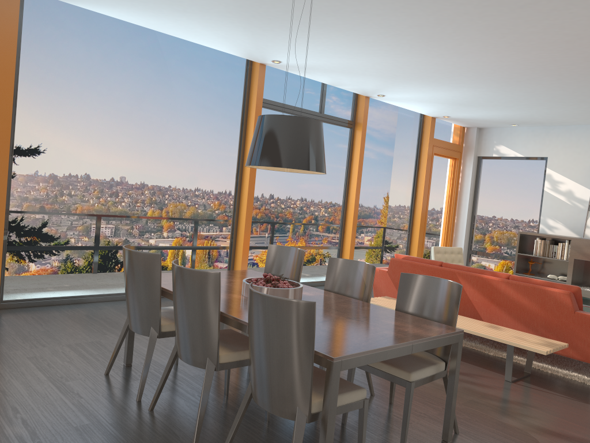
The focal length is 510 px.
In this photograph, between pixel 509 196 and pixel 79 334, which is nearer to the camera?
pixel 79 334

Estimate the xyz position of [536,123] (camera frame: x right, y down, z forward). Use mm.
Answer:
(4427, -1707, 9358)

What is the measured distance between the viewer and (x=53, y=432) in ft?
9.29

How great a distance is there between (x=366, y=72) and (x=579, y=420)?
186 inches

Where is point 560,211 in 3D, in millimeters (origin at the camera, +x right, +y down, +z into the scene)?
(4821, -102, 9283)

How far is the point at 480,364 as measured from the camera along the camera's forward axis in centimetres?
485

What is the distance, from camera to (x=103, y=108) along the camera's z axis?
571 cm

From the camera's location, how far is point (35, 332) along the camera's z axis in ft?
14.9

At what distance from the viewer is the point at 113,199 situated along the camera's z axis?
5.89m

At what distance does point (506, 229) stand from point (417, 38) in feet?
19.7

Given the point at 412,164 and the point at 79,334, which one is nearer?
the point at 79,334

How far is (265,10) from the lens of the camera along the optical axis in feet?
15.9

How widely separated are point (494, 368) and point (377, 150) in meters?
4.97

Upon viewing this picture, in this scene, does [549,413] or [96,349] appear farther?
[96,349]

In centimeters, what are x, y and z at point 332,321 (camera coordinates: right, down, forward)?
(22, 62, 304)

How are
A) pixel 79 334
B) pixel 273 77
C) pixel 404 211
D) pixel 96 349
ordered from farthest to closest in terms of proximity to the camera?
1. pixel 404 211
2. pixel 273 77
3. pixel 79 334
4. pixel 96 349

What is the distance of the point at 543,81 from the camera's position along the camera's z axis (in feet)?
21.1

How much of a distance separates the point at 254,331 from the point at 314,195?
18.7 ft

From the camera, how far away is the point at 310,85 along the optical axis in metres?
7.78

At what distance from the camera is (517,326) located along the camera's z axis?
502cm

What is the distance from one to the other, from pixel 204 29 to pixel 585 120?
6.62m

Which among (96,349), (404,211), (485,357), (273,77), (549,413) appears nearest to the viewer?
(549,413)

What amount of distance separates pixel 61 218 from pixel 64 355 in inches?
76.7
